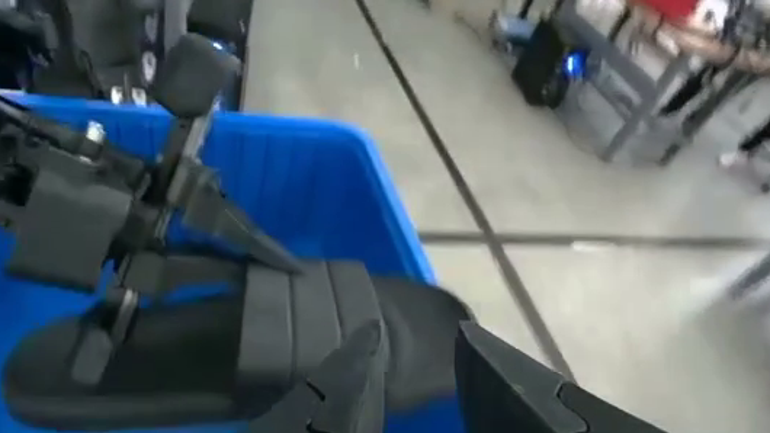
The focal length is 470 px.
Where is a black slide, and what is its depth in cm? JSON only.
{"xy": [208, 362], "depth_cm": 26.1}
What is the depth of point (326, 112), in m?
2.567
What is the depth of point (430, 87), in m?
3.121
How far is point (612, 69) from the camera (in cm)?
307.6
